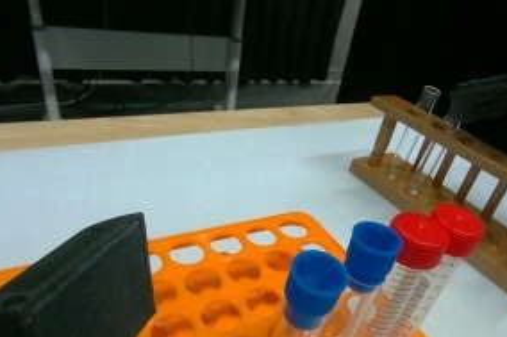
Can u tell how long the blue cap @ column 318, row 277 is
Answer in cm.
I'd put the blue cap @ column 318, row 277 at 2.1 centimetres.
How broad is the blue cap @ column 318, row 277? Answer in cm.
Close to 1.4 centimetres.
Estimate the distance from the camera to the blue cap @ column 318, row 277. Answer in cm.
Its depth is about 10.8 centimetres.
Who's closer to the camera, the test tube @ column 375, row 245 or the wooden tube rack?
The test tube.
